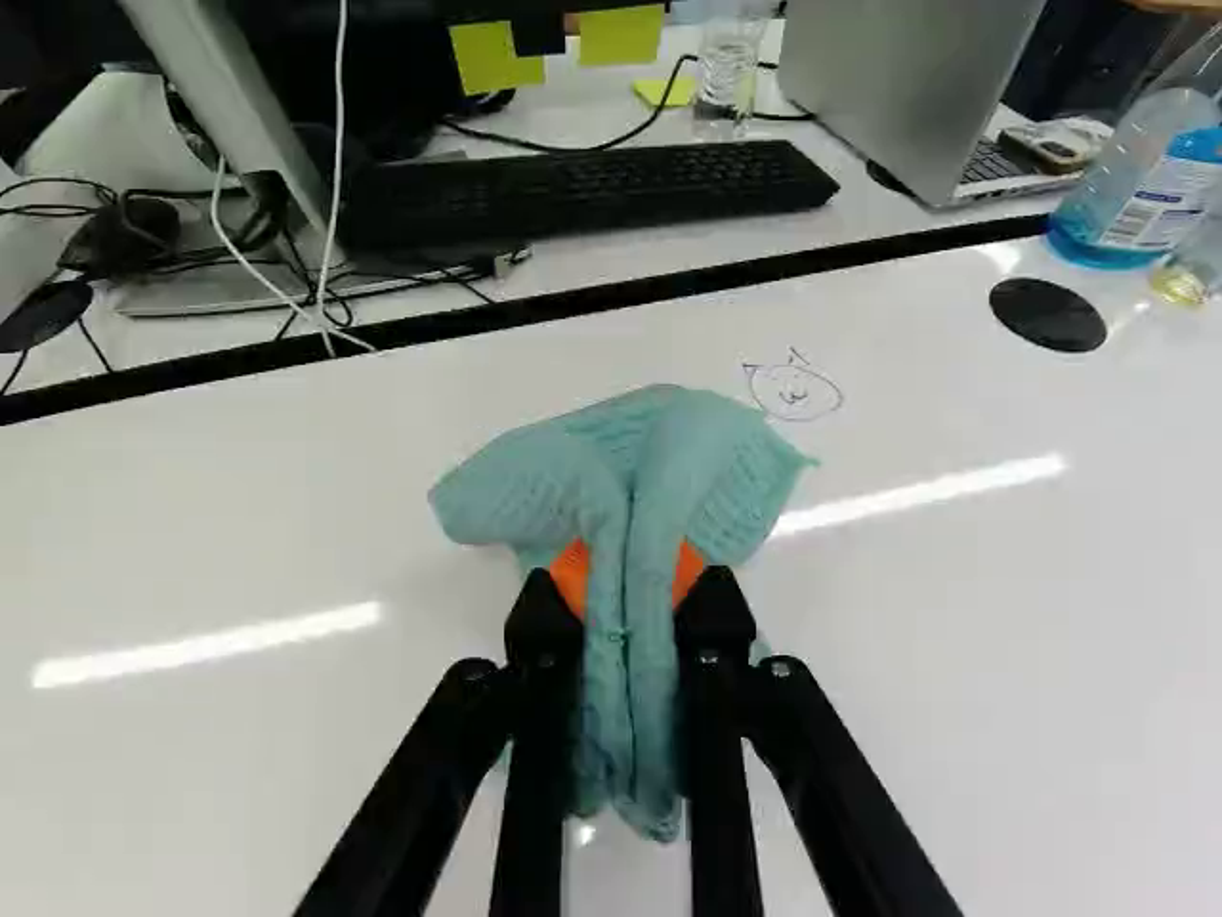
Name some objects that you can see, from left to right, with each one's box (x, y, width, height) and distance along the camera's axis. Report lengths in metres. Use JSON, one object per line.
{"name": "black computer mouse", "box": [59, 197, 122, 82], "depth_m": 0.374}
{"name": "black keyboard", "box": [340, 141, 498, 111], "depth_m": 0.385}
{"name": "yellow sticky note", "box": [449, 21, 95, 75], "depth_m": 0.389}
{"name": "yellow sticky note", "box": [579, 4, 85, 61], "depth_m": 0.398}
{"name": "yellow sticky note", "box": [632, 75, 65, 32], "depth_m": 0.574}
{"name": "clear plastic bottle", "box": [693, 0, 82, 139], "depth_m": 0.425}
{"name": "silver laptop", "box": [779, 0, 298, 208], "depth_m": 0.401}
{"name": "black keyboard", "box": [962, 139, 77, 44], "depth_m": 0.453}

